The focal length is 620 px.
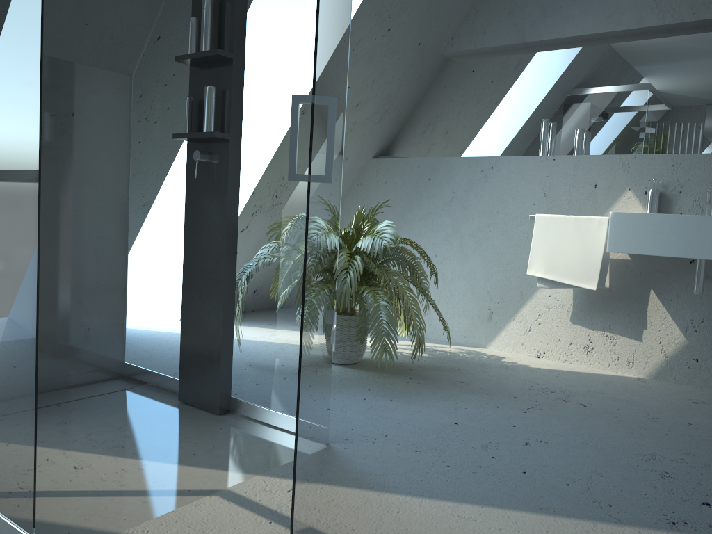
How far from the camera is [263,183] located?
229 centimetres

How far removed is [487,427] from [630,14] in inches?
96.5

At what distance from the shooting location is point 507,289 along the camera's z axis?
3870 millimetres

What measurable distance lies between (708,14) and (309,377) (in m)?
3.09

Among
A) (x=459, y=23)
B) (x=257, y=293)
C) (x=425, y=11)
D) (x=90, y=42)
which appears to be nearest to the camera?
(x=257, y=293)

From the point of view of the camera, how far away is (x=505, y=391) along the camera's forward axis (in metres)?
2.97

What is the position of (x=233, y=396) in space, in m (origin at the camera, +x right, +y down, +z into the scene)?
(-0.48, 0.51, 2.42)

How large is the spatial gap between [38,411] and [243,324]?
0.84 metres

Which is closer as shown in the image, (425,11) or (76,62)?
(76,62)

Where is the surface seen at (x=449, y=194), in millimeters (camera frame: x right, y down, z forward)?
(621, -482, 4093)

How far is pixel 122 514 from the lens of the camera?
1581mm

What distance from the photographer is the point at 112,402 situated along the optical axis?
8.17 ft

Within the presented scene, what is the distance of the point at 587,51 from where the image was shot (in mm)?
3654

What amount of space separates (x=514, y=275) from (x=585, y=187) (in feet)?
2.22

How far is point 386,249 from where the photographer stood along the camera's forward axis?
3408 mm

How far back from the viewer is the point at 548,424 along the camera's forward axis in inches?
98.5

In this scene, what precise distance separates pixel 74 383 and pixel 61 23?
1483 millimetres

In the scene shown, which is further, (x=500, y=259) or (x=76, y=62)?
(x=500, y=259)

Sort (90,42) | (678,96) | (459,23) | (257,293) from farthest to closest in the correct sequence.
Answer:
(459,23) > (678,96) > (90,42) > (257,293)

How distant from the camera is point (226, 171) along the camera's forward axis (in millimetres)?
2322

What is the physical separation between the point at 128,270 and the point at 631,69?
9.62 feet

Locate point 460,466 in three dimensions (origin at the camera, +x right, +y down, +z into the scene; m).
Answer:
(0.34, 0.65, 2.01)

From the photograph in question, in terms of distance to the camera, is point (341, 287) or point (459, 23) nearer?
point (341, 287)
